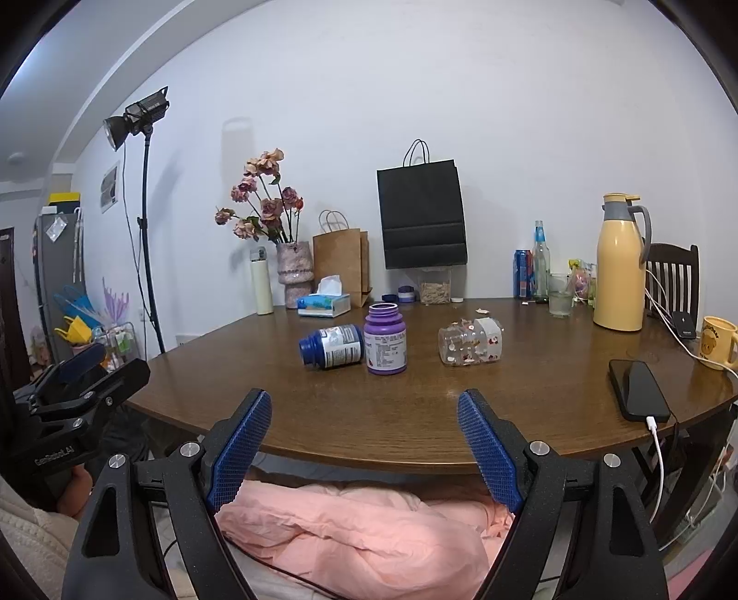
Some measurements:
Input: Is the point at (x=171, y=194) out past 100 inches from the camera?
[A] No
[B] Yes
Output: A
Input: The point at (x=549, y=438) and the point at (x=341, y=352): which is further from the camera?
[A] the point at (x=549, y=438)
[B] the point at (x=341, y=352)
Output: B
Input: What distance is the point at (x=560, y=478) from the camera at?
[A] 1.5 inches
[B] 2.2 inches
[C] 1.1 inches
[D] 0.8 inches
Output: B
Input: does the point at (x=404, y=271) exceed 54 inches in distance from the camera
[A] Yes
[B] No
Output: B
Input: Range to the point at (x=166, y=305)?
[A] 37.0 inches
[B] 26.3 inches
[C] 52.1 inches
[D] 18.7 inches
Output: C
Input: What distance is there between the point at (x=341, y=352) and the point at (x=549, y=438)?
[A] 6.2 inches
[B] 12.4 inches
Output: B
